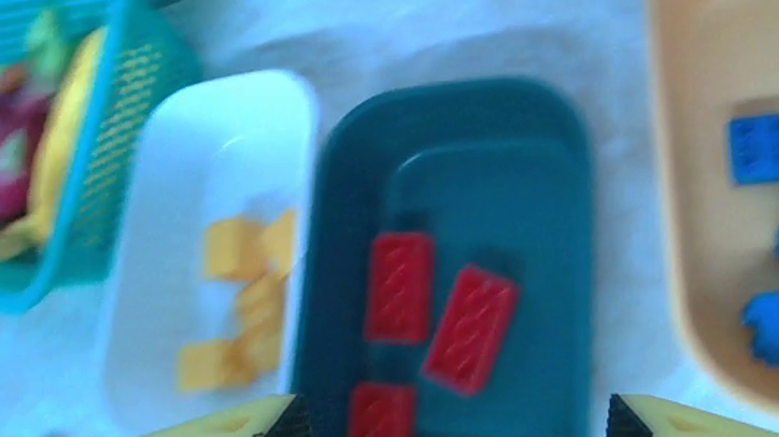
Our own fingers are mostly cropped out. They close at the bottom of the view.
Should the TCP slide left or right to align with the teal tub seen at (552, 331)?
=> Right.
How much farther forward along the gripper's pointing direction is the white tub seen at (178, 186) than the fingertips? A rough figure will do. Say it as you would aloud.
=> Three hundred forty-three millimetres.
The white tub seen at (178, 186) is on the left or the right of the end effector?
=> Left.
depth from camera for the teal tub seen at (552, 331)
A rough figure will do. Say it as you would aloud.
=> Three hundred thirty-one millimetres.
